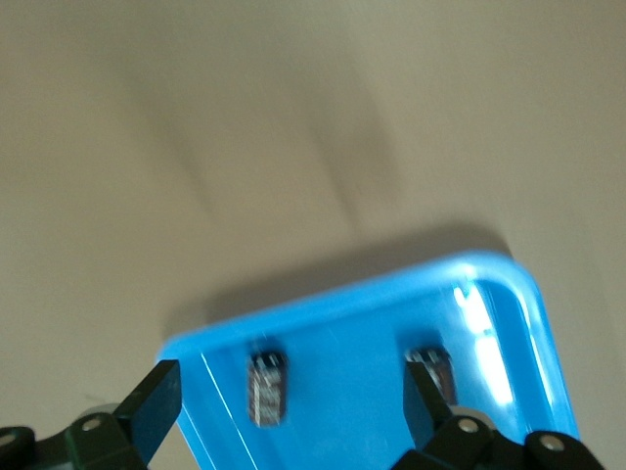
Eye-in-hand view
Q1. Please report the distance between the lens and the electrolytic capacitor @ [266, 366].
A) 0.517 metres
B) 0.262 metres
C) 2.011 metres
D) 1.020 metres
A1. B

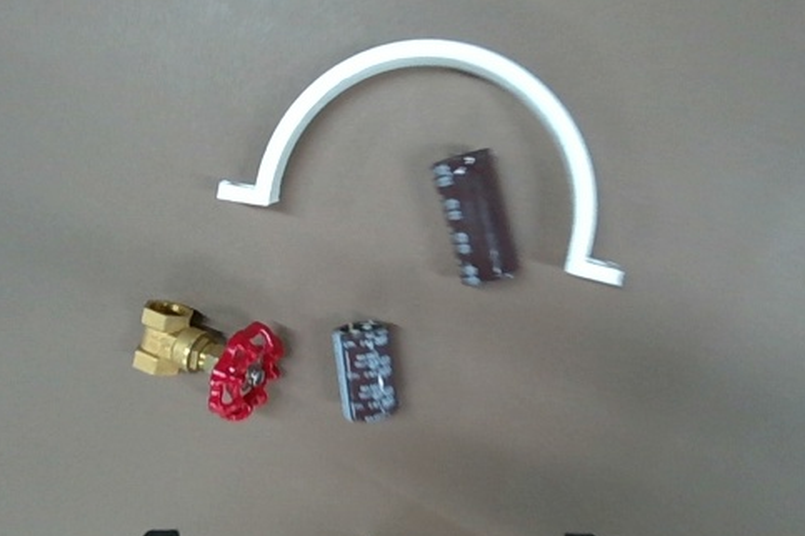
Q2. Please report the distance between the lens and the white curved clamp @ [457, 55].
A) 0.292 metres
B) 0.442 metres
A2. A

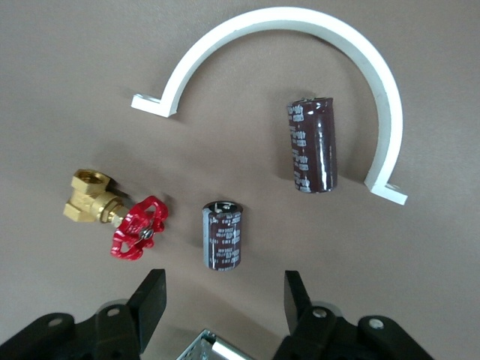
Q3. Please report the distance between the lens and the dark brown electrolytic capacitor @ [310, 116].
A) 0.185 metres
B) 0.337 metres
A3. A

